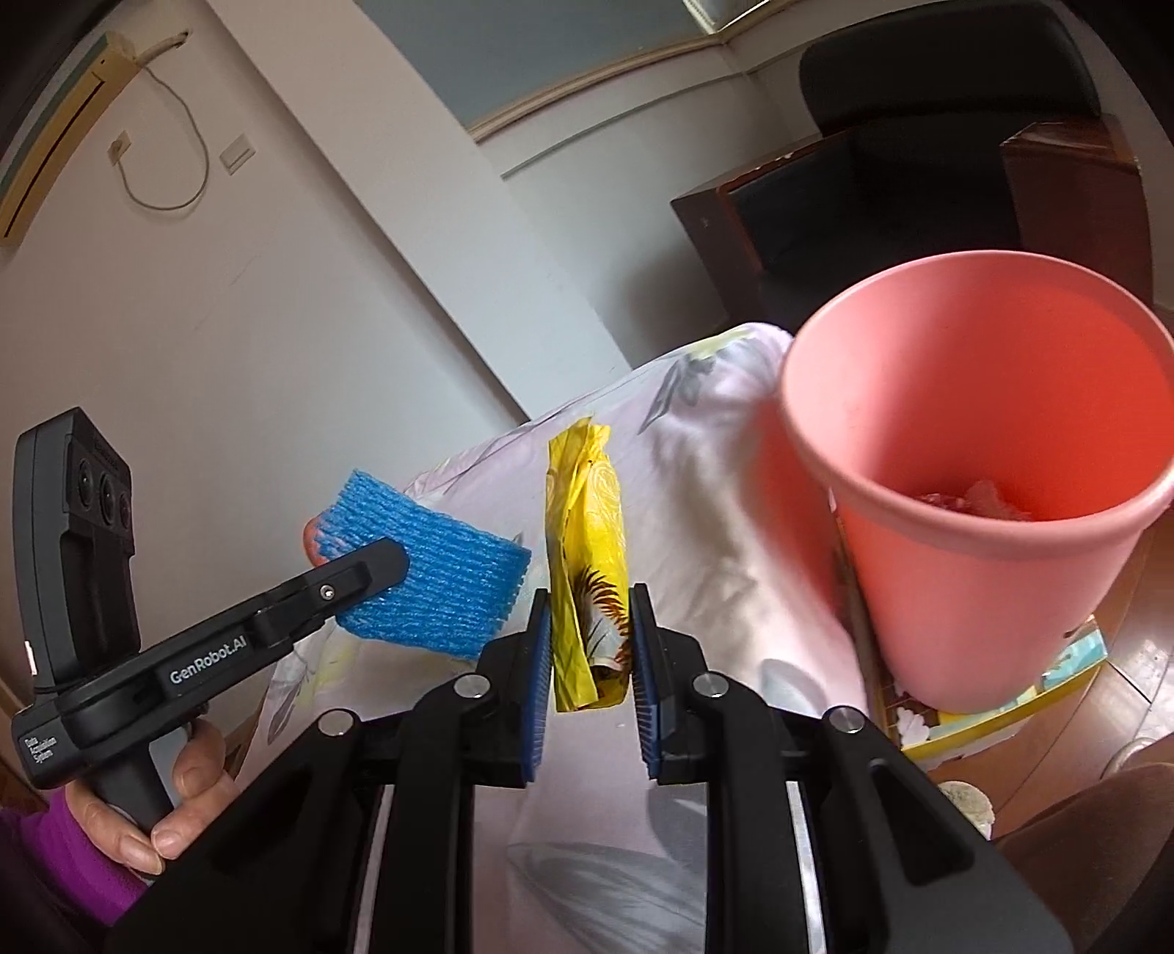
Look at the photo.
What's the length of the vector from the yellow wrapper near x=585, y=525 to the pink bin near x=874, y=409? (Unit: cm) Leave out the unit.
24
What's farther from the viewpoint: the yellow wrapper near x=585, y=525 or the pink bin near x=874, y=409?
pink bin
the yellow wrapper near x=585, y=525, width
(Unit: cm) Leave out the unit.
2
